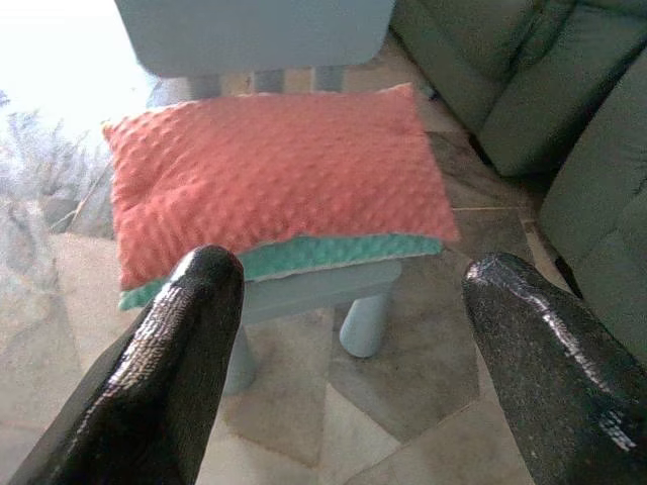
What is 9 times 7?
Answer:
It's 63.
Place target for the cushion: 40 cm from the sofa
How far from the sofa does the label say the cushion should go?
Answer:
40 cm
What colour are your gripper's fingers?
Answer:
My gripper's fingers are black.
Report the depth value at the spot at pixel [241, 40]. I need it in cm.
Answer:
53.2
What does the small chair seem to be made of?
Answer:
Plastic, by the look of it.
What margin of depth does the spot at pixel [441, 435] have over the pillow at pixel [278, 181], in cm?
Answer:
30.2
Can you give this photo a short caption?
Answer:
Two bumpy-textured cushions rest on a small chair beside a dark sofa, framed by black gripper fingers.
